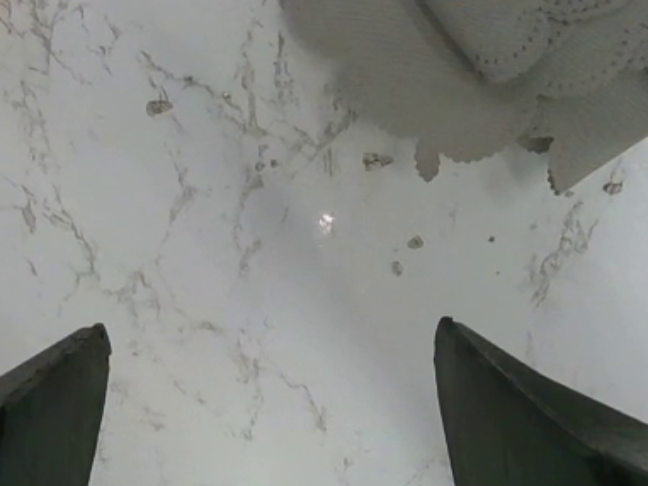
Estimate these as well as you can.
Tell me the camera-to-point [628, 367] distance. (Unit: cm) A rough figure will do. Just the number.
25
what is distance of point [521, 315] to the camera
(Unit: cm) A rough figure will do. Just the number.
25
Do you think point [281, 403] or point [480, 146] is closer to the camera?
point [480, 146]
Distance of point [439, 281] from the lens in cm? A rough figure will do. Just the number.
25
